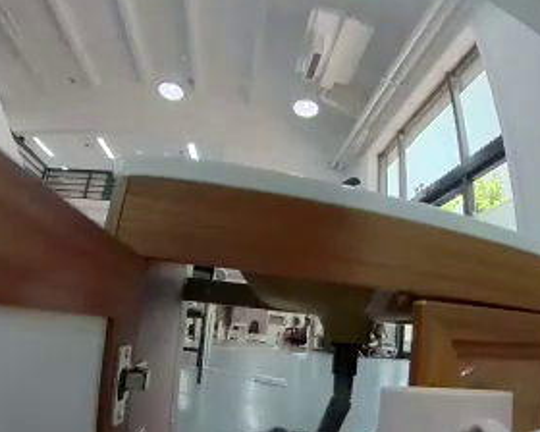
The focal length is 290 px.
- Quick sanity check: pixel (471, 369) more than 0.4 m out from the camera? True or false?
- false
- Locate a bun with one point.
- not in frame
- Point to a dark drain pipe, then give the depth in metres.
- (340, 386), 0.34 m
